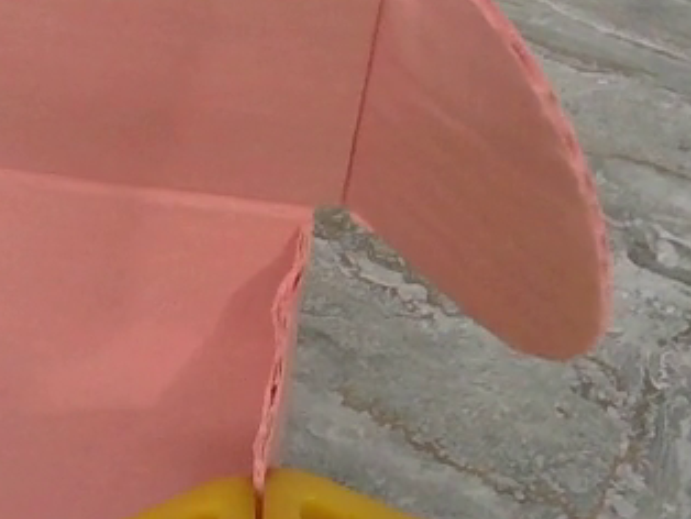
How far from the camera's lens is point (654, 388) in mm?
267

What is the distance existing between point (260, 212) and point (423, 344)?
0.170 m

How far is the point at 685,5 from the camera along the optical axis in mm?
396

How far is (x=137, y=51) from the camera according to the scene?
0.276 ft

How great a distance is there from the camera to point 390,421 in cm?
24.5

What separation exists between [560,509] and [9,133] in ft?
0.625

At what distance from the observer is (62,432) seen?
11.8 cm

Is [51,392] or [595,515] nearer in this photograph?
[51,392]

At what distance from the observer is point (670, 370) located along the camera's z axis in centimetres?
27.2

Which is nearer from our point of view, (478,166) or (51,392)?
(478,166)

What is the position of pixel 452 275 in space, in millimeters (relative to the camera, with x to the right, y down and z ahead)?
(12, 2, 97)

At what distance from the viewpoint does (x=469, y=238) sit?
9.3 cm

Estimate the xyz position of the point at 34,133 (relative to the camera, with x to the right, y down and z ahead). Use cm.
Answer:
(-3.5, -1.4, 9.2)

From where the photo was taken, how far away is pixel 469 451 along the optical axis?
244mm

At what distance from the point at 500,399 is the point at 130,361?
164mm

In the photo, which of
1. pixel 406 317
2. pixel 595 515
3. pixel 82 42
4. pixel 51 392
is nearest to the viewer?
pixel 82 42

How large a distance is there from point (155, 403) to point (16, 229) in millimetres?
30

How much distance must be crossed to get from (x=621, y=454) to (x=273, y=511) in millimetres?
190

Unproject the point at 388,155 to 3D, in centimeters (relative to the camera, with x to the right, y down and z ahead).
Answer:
(0.4, -1.1, 9.0)

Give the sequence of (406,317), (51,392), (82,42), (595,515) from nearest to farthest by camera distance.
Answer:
(82,42) → (51,392) → (595,515) → (406,317)

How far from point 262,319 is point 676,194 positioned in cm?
24.9

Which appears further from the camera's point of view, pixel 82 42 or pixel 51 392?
pixel 51 392

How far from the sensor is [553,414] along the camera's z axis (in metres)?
0.256
